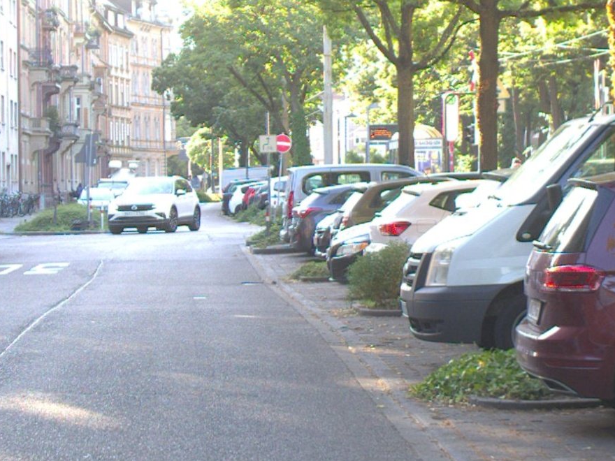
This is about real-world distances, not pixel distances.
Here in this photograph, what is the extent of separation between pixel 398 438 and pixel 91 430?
1.84 m

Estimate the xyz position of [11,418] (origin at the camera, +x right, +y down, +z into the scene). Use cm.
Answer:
(-186, 117, 1504)

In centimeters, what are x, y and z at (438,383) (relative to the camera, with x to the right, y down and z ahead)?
(96, 111, 1759)

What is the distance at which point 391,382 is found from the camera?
17987 millimetres

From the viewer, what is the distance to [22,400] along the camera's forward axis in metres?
16.2

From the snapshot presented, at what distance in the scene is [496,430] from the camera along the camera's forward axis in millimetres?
14544

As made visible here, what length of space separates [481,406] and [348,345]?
18.6 feet

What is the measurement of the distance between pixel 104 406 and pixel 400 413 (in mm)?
1951

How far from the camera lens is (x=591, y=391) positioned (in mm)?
13739

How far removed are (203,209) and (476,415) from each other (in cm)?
5323

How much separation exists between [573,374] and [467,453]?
84 cm

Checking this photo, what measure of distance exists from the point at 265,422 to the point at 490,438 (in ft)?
5.36

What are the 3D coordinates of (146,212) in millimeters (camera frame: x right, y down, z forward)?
(-4496, -492, 66735)

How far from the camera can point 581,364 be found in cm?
1369

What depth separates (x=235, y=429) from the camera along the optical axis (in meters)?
14.5

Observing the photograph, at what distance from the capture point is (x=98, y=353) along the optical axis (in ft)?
66.6

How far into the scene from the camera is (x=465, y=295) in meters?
18.0

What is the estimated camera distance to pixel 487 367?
54.4 feet
